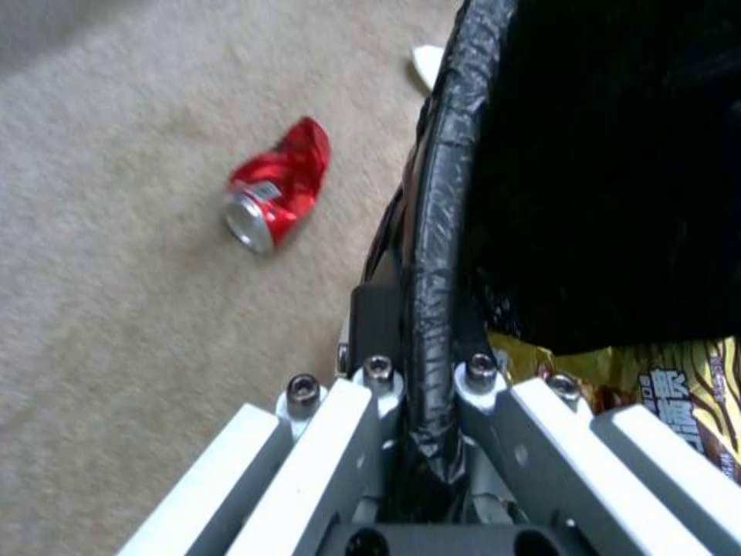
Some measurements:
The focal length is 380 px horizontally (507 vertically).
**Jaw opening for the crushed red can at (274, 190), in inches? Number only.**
2.9

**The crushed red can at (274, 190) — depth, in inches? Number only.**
13.6

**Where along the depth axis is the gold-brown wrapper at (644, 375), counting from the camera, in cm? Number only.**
22.3

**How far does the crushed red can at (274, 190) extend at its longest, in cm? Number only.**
12.7

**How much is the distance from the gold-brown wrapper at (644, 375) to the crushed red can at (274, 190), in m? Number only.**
0.301

